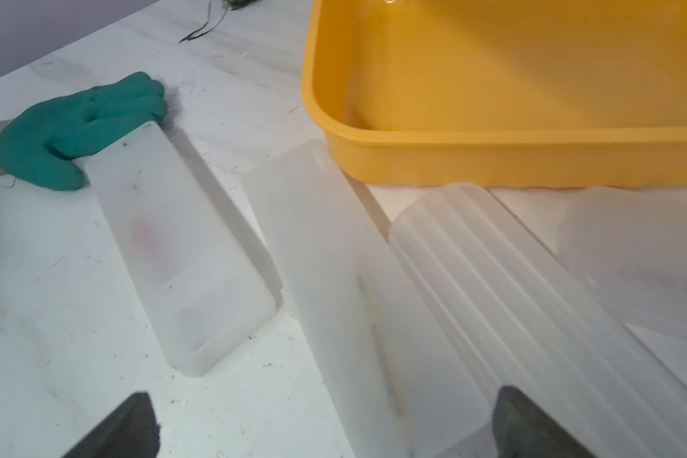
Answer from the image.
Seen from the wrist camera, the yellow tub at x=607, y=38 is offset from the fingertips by 10 inches to the right.
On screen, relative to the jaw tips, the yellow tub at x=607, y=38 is higher.
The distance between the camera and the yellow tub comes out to 12 inches.
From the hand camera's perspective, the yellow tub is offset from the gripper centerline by 3 inches up.
